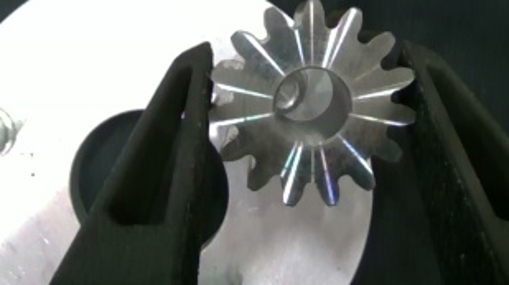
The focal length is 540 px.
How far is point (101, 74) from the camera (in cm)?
16.2
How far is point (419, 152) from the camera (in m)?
0.104
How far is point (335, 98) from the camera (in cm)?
10.6
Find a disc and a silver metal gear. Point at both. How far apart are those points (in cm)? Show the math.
Disc: pixel (70, 65), depth ≈ 16.2 cm
Silver metal gear: pixel (303, 114), depth ≈ 10.7 cm
Difference across the image ≈ 6.7 cm
Depth difference = 16.2 - 10.7 = 5.5 cm
Total distance = √(difference across the image² + depth difference²) = √(6.7² + 5.5²) = 8.7 cm
